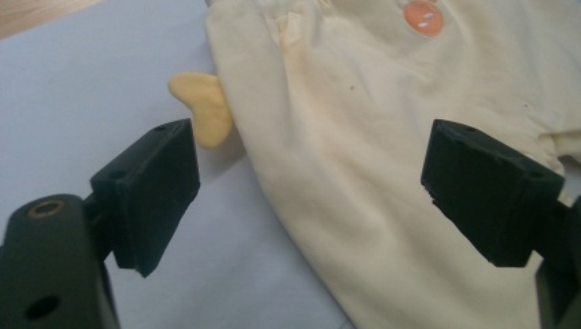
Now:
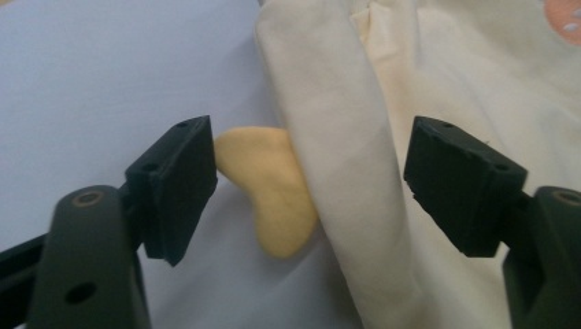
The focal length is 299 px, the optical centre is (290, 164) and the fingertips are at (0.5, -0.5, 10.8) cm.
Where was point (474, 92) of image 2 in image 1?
[357, 64]
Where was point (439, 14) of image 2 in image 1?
[340, 20]
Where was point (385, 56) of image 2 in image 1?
[294, 42]
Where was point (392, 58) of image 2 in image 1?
[298, 43]
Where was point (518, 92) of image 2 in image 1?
[389, 65]
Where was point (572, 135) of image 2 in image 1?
[423, 90]
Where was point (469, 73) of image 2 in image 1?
[356, 54]
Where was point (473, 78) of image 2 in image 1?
[358, 57]
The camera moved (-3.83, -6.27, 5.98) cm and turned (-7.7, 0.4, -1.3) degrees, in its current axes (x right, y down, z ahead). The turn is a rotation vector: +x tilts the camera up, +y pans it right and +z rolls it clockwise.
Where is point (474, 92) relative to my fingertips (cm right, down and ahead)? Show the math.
In image 1: (357, 64)
Lens distortion: small
Corrected for the turn = (357, 64) rotated by (7.7, -0.4, 1.3) degrees = (361, 19)
Shift in x = 361 - 474 = -113 px
Pixels from centre = 361 - 290 = 71 px
Depth = (focal length * move right - pixels from centre * move ahead) / shift = (299 * (-3.83) - 71 * 5.98) / (-113) = (-1145.17 - 424.58) / (-113) = -1569.75 / (-113) = 13.9 cm
Right of the camera = (x - centre x) * depth / focal length = (474 - 290) * 13.9 / 299 = 8.6 cm
Down from the camera = (y - centre y) * depth / focal length = (92 - 164) * 13.9 / 299 = -3.3 cm
From the fingertips = (right, down, depth) - fingertips = (8.6, -3.3, 13.9) - (0.5, -0.5, 10.8) = (8.1, -2.8, 3.1) cm
Would the fingertips close on that exact spot? no
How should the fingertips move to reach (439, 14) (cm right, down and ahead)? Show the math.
In image 1: (340, 20)
Lens distortion: small
Corrected for the turn = (340, 20) rotated by (7.7, -0.4, 1.3) degrees = (346, -32)
Shift in x = 346 - 439 = -93 px
Pixels from centre = 346 - 290 = 56 px
Depth = (focal length * move right - pixels from centre * move ahead) / shift = (299 * (-3.83) - 56 * 5.98) / (-93) = (-1145.17 - 334.88) / (-93) = -1480.05 / (-93) = 15.9 cm
Right of the camera = (x - centre x) * depth / focal length = (439 - 290) * 15.9 / 299 = 7.9 cm
Down from the camera = (y - centre y) * depth / focal length = (14 - 164) * 15.9 / 299 = -8.0 cm
From the fingertips = (right, down, depth) - fingertips = (7.9, -8.0, 15.9) - (0.5, -0.5, 10.8) = (7.4, -7.5, 5.1) cm
Would the fingertips close on that exact spot? no
